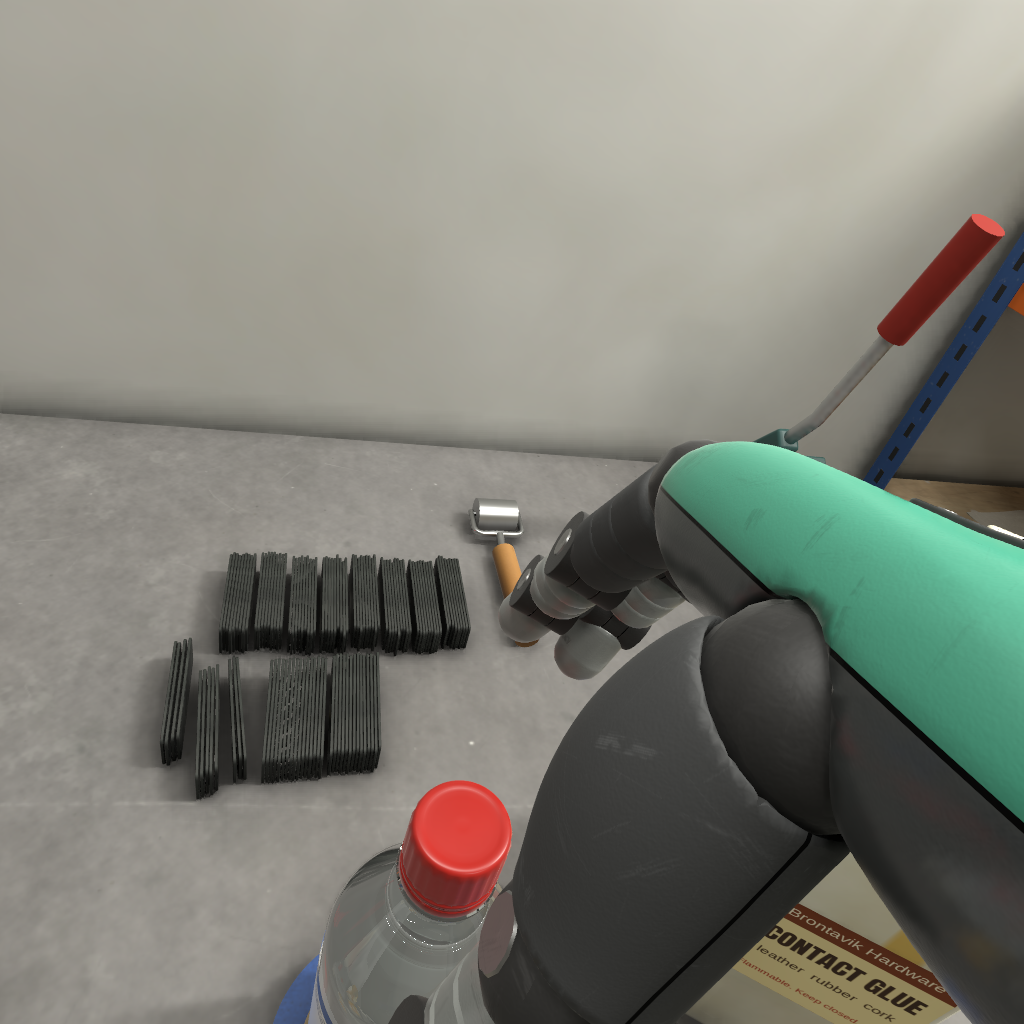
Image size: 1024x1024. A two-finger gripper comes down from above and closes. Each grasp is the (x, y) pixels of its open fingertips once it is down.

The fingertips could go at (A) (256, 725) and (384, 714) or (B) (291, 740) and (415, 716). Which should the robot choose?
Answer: A

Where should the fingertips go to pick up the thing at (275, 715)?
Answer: [[256, 721], [385, 719]]

